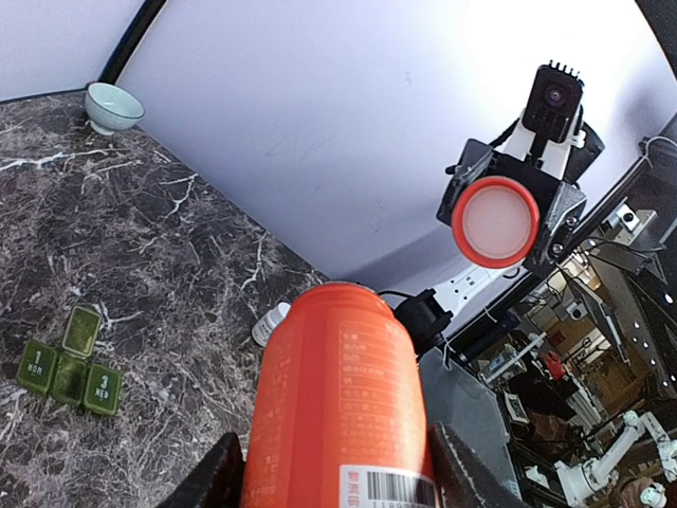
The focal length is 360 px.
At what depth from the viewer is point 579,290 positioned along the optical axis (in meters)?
0.792

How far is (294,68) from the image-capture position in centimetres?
62.1

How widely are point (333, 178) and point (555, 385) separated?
12.182 feet

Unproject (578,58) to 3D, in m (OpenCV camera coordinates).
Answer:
(0.508, -0.402, 0.544)

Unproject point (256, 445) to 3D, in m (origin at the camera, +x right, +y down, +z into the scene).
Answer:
(-0.018, 0.047, 0.080)

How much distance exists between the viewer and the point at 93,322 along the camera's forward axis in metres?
0.256

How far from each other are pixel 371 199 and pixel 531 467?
2.564 ft

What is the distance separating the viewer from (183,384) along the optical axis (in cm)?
32.7

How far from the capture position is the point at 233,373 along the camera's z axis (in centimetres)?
38.5

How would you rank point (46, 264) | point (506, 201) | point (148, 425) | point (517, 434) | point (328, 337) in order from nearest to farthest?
point (328, 337) < point (506, 201) < point (148, 425) < point (46, 264) < point (517, 434)

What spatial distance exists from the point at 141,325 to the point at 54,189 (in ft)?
0.697

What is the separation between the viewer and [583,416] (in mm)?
3063

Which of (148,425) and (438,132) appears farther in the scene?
(438,132)

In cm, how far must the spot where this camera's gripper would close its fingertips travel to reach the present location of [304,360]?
2.8

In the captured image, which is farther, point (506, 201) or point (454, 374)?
point (454, 374)

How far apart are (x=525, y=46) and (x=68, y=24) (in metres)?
0.826

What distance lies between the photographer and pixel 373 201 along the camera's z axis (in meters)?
0.726

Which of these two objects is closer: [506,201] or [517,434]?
[506,201]

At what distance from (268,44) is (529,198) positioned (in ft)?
2.003

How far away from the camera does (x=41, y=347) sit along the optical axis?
21.7cm

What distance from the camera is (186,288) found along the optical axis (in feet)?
1.401

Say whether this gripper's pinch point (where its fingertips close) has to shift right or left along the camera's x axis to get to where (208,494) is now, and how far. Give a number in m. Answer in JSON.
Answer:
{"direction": "left", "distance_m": 0.028}

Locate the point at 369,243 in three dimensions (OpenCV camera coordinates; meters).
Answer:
(0.085, -0.025, 0.768)

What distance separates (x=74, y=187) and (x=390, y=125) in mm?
547

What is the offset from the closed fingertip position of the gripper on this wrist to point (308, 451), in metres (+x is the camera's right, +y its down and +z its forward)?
(-0.007, -0.012, -0.022)

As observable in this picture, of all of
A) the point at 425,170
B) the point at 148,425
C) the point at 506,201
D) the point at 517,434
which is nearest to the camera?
the point at 506,201

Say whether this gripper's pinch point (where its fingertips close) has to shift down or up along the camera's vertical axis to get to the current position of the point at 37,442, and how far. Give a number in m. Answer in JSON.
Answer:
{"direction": "down", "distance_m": 0.085}
